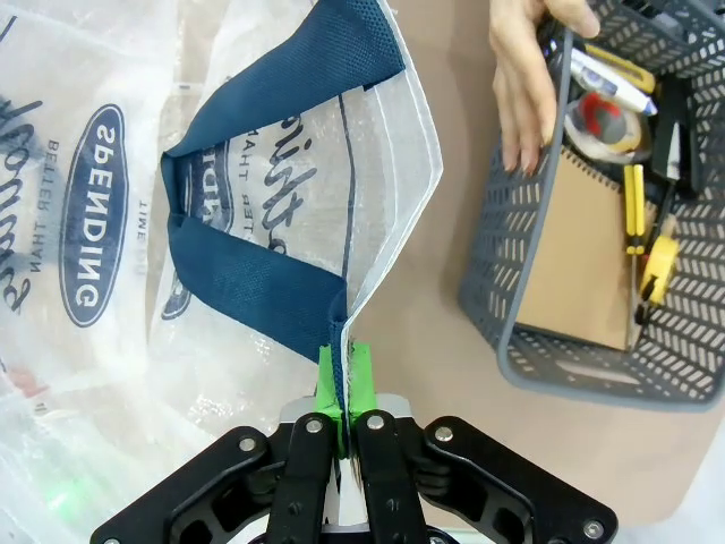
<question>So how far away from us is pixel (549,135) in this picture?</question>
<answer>It's 21.6 centimeters away.</answer>
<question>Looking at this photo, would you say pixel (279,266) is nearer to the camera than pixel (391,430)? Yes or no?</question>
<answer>No</answer>
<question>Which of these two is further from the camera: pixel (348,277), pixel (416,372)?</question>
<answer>It's pixel (416,372).</answer>
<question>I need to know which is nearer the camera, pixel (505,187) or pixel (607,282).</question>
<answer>Pixel (505,187), I think.</answer>
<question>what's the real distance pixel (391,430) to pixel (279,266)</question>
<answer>Looks like 9.5 centimeters.</answer>
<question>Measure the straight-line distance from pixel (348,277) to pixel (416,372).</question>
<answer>Roughly 23.4 centimeters in a straight line.</answer>
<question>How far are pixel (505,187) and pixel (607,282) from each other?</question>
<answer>The distance is about 16.8 centimeters.</answer>
